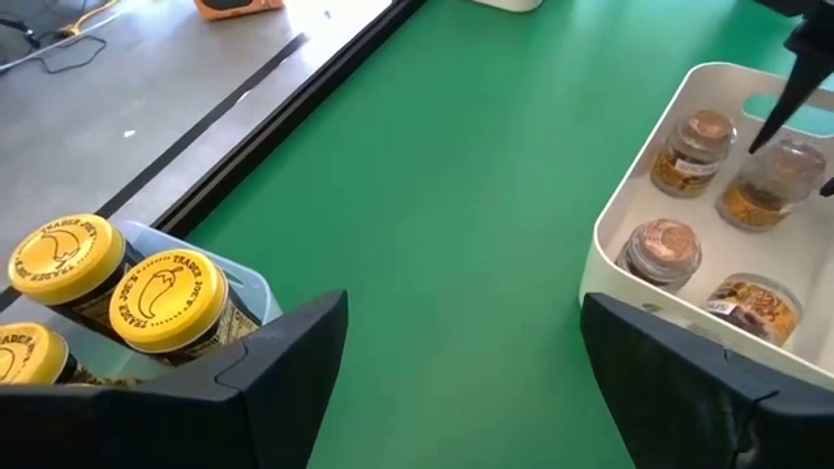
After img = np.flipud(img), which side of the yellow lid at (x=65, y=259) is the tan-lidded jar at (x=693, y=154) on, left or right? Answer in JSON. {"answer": "right"}
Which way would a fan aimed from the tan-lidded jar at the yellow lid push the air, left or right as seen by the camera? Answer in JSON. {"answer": "left"}
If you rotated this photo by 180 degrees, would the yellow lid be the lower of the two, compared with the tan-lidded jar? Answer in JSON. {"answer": "no"}
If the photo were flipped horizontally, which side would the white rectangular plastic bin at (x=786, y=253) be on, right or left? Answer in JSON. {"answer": "left"}
